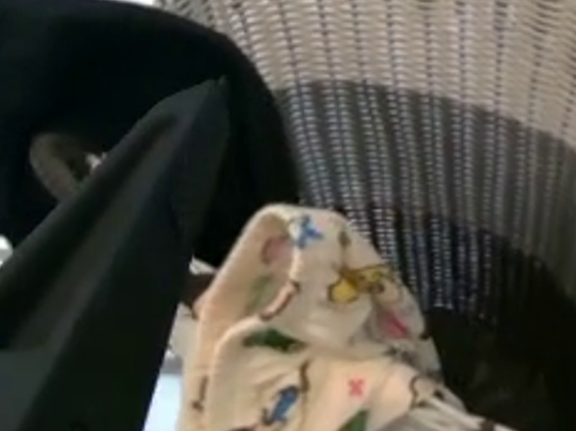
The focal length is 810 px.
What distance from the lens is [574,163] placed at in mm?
635

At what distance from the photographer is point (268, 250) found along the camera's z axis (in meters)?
0.346

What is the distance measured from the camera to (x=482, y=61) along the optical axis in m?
0.642

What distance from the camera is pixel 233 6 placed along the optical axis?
66.9cm

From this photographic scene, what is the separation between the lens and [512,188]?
715 mm

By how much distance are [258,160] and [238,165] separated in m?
0.013

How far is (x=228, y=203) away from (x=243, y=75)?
8.5cm

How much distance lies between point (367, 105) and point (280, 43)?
99 millimetres

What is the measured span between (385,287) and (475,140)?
364 mm

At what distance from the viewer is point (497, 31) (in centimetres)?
61.3

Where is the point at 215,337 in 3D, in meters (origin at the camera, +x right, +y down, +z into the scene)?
(-0.028, 0.051, 0.368)

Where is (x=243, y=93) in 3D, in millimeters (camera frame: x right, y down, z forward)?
(-26, -76, 511)

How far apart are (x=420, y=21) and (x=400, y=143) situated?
0.138 m

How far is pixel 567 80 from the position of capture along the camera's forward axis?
23.34 inches

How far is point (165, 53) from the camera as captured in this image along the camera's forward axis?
0.480 meters

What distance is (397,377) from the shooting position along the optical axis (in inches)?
14.77

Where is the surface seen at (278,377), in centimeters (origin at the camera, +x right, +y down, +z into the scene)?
(-0.2, 7.0, 37.2)
